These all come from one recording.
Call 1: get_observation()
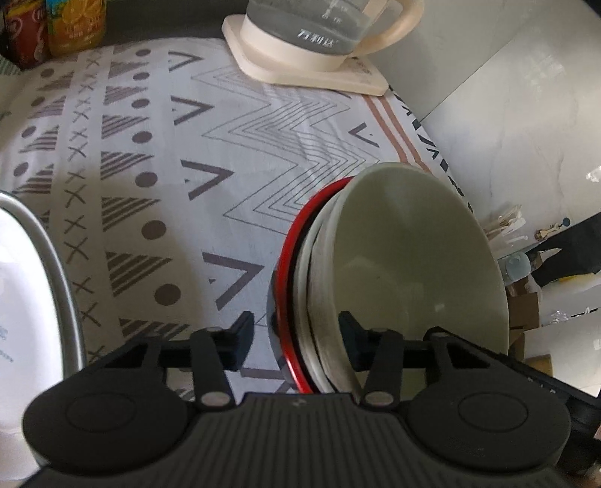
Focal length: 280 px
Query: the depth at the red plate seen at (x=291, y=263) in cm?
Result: Maybe 12.0 cm.
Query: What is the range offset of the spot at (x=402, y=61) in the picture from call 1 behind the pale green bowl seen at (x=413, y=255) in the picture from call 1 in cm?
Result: Something like 37.9 cm.
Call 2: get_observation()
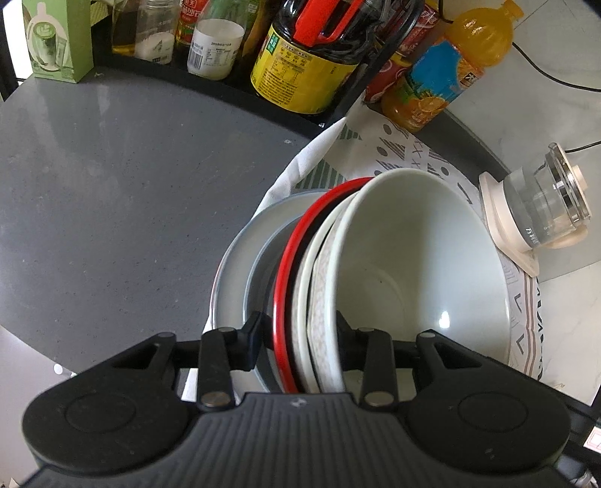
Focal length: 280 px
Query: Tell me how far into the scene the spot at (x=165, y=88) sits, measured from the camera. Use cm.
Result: Estimated at 25.4 cm.
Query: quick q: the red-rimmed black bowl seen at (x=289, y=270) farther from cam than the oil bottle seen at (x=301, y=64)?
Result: no
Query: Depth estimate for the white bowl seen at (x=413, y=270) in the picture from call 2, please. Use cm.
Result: Estimated at 19.1 cm.
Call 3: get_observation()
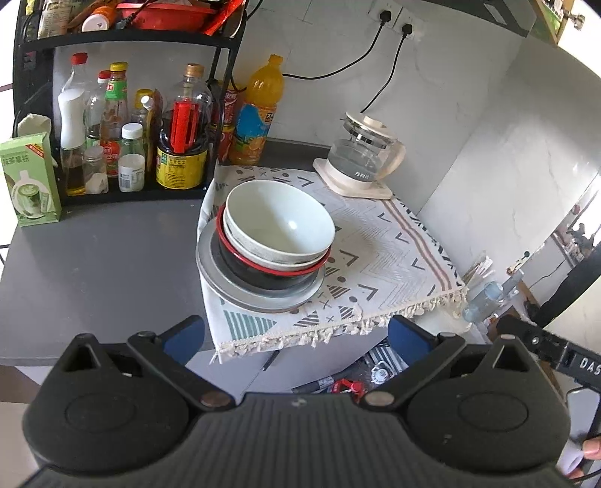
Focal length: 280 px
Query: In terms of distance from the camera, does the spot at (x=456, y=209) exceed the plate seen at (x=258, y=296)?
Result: yes
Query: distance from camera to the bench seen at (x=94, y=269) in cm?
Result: Around 35.6 cm.
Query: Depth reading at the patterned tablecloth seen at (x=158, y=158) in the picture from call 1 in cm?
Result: About 20.2 cm.
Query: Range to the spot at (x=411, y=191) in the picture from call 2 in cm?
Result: Close to 15.3 cm.
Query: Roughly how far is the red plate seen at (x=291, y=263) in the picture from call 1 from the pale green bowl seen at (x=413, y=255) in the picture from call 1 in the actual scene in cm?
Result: Somewhere around 10.9 cm.
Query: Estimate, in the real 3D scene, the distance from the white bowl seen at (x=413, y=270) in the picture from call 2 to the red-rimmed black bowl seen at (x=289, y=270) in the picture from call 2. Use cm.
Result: Around 11.7 cm, point to point.
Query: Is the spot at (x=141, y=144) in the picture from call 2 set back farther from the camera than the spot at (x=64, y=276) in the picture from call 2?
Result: yes
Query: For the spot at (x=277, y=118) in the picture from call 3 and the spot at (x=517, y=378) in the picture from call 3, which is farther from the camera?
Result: That would be the spot at (x=277, y=118) in the picture from call 3.
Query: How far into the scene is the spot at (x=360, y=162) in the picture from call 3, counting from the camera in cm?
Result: Close to 68.2 cm.
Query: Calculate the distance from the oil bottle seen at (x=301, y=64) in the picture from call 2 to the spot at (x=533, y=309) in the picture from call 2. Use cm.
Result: 62.6 cm or so.
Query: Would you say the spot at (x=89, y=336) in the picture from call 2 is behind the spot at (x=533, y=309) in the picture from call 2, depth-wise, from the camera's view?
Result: no
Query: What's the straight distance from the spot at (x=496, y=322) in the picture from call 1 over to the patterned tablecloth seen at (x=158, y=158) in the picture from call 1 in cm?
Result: Straight line: 28.4 cm.
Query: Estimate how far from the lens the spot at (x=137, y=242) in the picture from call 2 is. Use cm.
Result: Somewhere near 20.1 cm.
